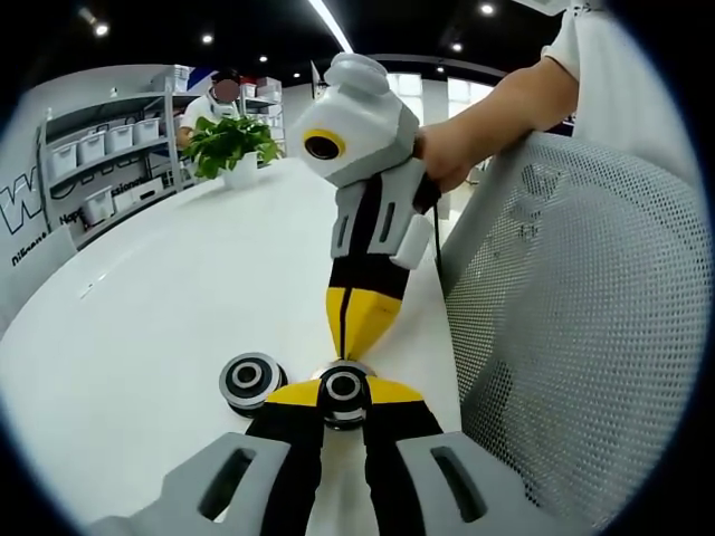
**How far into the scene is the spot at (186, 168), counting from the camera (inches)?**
Its depth is about 77.9 in.

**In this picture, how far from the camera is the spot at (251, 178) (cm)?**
I'd estimate 76.8 cm.

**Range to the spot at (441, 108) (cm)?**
I'd estimate 419.5 cm.

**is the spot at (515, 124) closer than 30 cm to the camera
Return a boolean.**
true

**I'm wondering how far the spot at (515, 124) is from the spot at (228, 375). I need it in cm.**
It comes to 32.2 cm.

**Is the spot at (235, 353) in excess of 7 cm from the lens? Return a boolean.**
true

